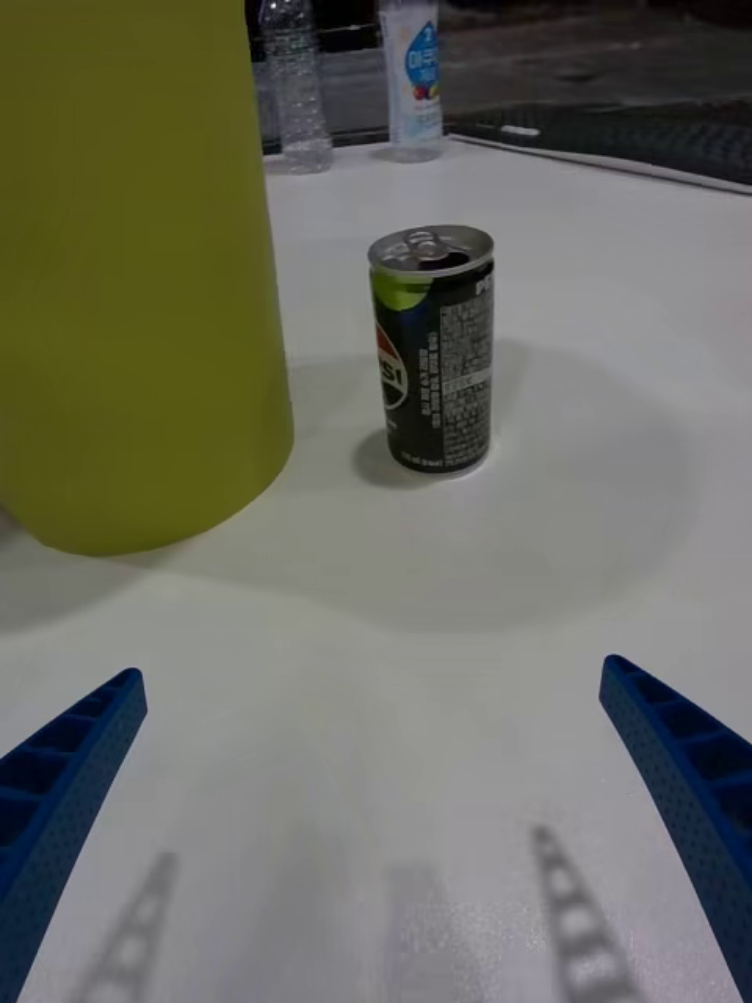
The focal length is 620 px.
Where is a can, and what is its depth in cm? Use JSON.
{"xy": [431, 304], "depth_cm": 24.2}
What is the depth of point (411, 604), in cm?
25.0
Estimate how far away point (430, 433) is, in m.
0.285
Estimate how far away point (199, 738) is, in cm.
21.7
